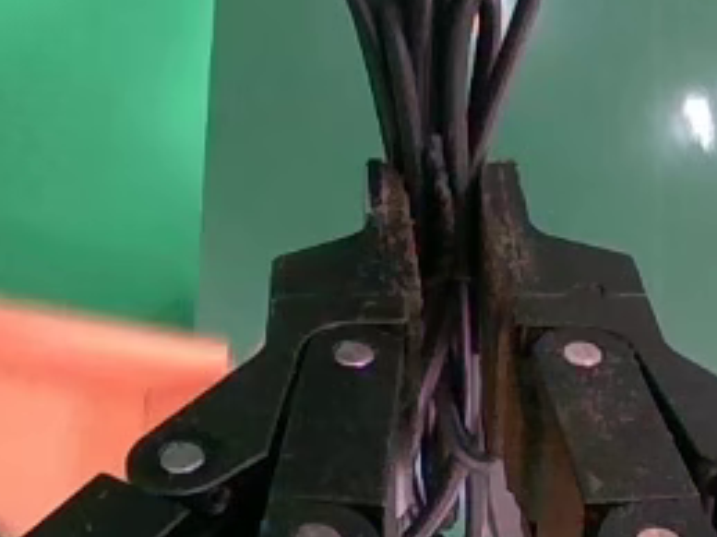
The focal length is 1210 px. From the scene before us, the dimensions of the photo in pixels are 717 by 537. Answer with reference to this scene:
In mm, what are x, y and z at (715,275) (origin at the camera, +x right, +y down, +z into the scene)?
(552, 9, 1874)

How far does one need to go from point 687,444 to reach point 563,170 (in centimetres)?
161.4

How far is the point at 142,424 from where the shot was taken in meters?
0.44

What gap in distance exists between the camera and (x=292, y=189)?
4.302 feet

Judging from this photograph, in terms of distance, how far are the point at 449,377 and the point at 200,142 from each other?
0.34m

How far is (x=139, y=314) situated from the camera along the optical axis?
450mm

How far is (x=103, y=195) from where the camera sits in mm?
447

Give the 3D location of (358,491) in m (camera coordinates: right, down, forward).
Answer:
(0.000, 0.017, 0.095)

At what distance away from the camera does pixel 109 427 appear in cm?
43.3

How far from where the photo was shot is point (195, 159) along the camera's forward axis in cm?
47.6

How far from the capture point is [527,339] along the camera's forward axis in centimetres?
12.0

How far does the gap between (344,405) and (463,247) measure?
0.05 metres

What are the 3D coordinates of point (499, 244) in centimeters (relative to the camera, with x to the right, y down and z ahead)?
(1.6, -0.3, 13.6)

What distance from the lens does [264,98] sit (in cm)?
130.6

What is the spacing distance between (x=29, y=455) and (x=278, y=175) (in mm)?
906

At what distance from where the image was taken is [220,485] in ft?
0.33
